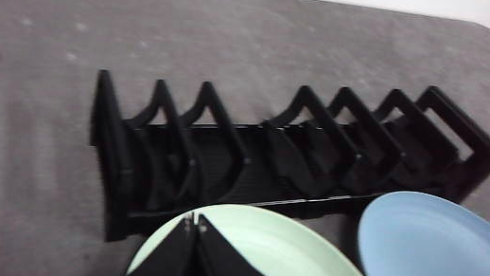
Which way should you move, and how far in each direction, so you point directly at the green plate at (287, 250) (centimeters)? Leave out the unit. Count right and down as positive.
[+7.7, +14.0]
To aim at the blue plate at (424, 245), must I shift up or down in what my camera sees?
down
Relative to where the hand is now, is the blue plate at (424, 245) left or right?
right
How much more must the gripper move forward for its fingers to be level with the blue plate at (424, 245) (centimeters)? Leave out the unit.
24.5
